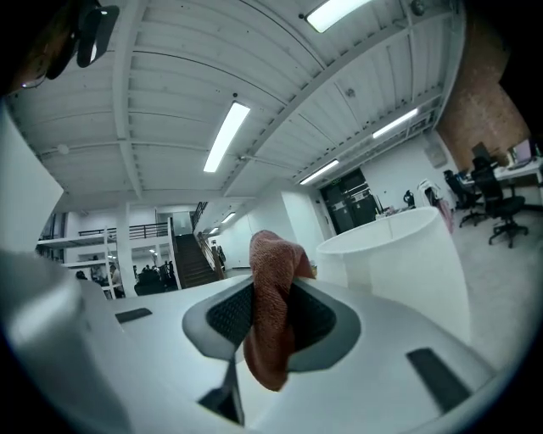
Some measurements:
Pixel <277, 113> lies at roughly 5.6 ft from the camera.
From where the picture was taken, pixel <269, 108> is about 5.2 ft away.
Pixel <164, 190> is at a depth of 8.2 ft.
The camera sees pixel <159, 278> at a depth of 13.7 ft.
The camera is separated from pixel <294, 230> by 11.1 ft.
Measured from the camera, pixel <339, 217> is 14.7 ft away.
